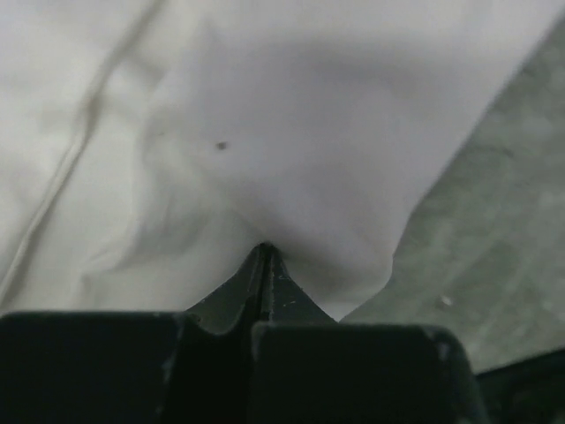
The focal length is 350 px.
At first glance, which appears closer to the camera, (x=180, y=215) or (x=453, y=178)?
(x=180, y=215)

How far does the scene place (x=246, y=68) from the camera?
0.398 feet

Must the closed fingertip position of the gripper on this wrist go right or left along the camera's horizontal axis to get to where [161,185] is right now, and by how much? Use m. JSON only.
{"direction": "left", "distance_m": 0.038}

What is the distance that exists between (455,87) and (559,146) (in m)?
0.079

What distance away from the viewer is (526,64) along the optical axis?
0.151 m

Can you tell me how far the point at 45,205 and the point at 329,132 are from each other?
10.9 centimetres

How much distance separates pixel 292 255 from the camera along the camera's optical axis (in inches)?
6.16

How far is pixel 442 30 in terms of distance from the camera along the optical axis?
0.132 meters

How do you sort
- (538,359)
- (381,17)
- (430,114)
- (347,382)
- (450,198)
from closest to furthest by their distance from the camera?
(347,382)
(381,17)
(430,114)
(450,198)
(538,359)

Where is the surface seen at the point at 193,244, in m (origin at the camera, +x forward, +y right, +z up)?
(0.142, -0.036, -0.012)

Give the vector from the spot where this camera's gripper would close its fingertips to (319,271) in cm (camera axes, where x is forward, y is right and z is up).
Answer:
(1.5, 2.4, -0.9)

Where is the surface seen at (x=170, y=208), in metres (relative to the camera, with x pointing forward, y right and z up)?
(0.132, -0.042, 0.002)

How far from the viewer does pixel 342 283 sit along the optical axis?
6.77 inches

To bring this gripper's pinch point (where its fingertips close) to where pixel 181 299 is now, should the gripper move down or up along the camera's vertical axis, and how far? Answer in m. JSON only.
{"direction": "down", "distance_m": 0.020}

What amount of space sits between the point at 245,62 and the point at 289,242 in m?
0.075

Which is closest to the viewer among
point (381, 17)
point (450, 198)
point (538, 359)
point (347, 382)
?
point (347, 382)

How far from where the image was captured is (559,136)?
174 mm

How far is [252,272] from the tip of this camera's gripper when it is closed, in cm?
3.8

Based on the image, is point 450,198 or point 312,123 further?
point 450,198

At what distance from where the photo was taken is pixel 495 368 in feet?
0.807

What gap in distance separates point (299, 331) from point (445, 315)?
20.4 centimetres

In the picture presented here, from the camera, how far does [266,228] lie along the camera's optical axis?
14.7 centimetres

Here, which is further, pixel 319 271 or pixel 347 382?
pixel 319 271

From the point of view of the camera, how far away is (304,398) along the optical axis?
2.9 cm

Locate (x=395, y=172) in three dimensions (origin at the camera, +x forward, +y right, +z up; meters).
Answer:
(0.154, 0.051, 0.019)

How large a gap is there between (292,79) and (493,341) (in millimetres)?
221

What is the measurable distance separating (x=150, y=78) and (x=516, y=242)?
0.206 meters
